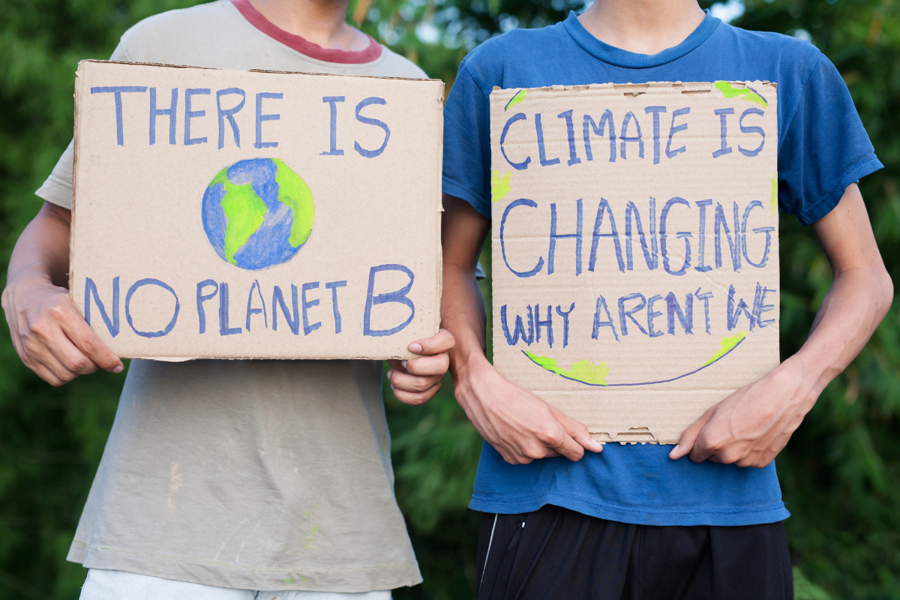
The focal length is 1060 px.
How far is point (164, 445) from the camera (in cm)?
135.6
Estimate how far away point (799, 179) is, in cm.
134.6
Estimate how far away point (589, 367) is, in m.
1.285
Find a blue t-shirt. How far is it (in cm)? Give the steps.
Position in the image: (804, 193)
Edge pixels: (624, 520), (706, 16)
Span in the image = √((706 - 624)² + (520 - 16)²) = 511 px
True span ≈ 63.9 cm
Depth = focal length · true span / span in the image = 1060 · 63.9 / 511 = 132.6 cm
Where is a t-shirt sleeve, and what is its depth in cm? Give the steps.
Position in the image: (822, 148)
Edge pixels: (809, 223), (832, 64)
Span in the image = √((832 - 809)² + (223 - 64)²) = 161 px
True span ≈ 20.0 cm
Depth = focal length · true span / span in the image = 1060 · 20.0 / 161 = 131.7 cm
